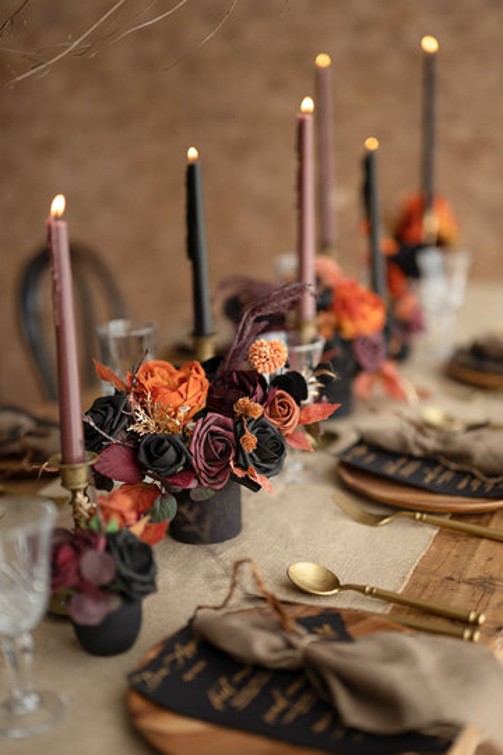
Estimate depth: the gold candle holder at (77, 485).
101.9 cm

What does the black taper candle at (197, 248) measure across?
2.0 cm

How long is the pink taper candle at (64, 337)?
22.7 cm

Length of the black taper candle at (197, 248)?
20.5 cm

